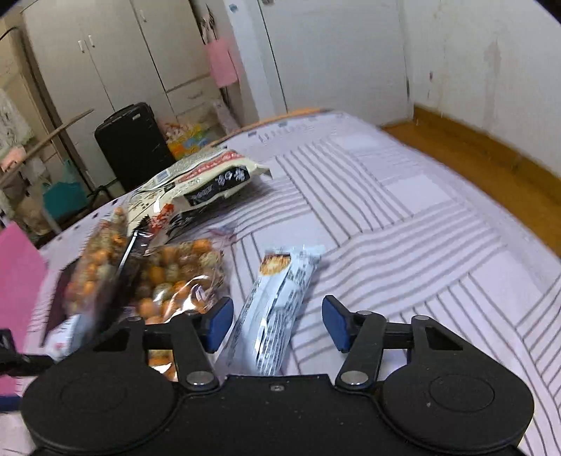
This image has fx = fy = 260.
Q1. From where the camera is, is point [200, 39] the more distant one compared to the cream bag near [203, 179]?
(A) Yes (B) No
A1. (A) Yes

Q2. Which of the black suitcase near [133, 147] or the long white snack packet near [281, 298] is the shorter distance from the camera?
(A) the long white snack packet (B) the black suitcase
A2. (A) the long white snack packet

Q3. Point [477, 334] or point [321, 186]: which one is farther away from the camera?
(A) point [477, 334] (B) point [321, 186]
A3. (B) point [321, 186]

Q4. Estimate depth: point [180, 79].
(A) 83.3 inches (B) 52.2 inches
A4. (B) 52.2 inches

Q5. Compute the norm of the vector from the black suitcase near [133, 147] to the long white snack packet near [281, 298].
(A) 90.9 inches (B) 58.3 inches (C) 23.9 inches (D) 37.4 inches
A5. (B) 58.3 inches

Q6. Looking at this photo, what's the depth of point [445, 71]?
(A) 63.6 inches (B) 36.4 inches (C) 111.3 inches (D) 20.8 inches
A6. (B) 36.4 inches

